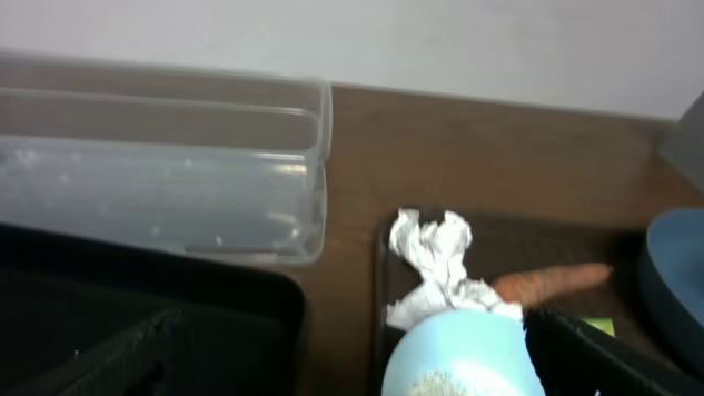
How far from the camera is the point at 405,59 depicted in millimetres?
565

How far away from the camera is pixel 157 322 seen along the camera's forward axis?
0.083 metres

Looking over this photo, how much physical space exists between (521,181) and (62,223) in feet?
1.504

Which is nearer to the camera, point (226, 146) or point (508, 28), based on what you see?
point (226, 146)

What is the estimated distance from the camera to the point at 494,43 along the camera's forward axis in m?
0.546

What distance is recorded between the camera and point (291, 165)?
0.396 meters

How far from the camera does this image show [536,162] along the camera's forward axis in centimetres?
46.2

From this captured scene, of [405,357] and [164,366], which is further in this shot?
[405,357]

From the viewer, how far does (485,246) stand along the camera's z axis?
329mm

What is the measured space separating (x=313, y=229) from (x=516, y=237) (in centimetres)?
19.3

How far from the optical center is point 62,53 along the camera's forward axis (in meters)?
0.574

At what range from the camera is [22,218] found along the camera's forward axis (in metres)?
0.299

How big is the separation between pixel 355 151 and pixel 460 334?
272 mm

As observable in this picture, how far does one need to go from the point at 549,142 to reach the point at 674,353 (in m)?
0.315

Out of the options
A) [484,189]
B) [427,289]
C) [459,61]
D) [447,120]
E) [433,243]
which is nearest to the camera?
[427,289]

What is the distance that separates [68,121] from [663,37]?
80.3 cm

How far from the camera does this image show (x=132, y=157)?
0.378 meters

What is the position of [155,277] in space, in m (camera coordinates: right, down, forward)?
(-0.135, 0.055, 0.248)

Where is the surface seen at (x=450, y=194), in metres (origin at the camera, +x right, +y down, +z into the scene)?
(0.107, -0.004, 0.391)

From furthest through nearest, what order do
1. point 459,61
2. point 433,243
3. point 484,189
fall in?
point 459,61 > point 484,189 > point 433,243

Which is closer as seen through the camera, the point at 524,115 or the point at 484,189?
the point at 484,189

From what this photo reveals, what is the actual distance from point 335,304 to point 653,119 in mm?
672

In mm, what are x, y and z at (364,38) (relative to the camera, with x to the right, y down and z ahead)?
(19, -242, 546)
